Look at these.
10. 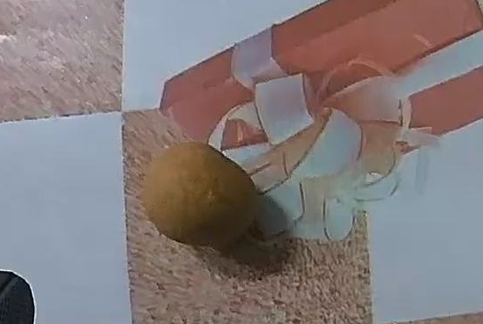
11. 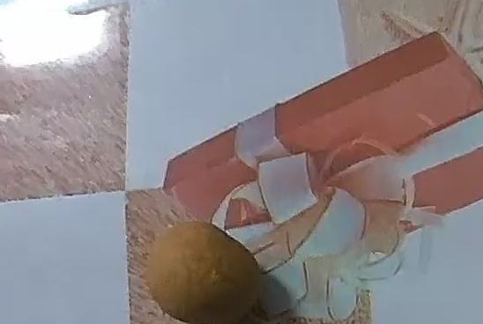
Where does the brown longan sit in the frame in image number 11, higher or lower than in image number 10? lower
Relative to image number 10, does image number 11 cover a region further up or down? up
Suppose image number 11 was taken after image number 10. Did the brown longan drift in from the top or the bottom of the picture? the top
